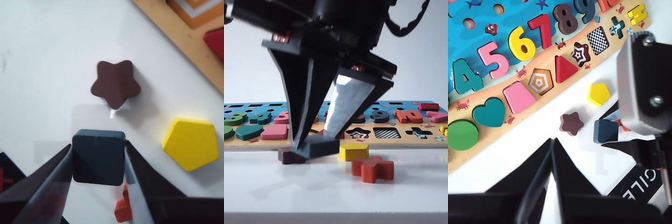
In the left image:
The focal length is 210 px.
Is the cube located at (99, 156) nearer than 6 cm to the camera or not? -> No.
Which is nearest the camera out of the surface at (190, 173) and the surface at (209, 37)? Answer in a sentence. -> The surface at (209, 37) is the nearer one.
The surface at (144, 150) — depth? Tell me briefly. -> About 16.2 cm from the camera.
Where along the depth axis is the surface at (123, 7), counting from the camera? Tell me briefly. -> Depth: 14.2 cm.
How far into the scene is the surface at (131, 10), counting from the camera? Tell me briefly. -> 14.1 cm or so.
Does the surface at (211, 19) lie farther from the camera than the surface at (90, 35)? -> No.
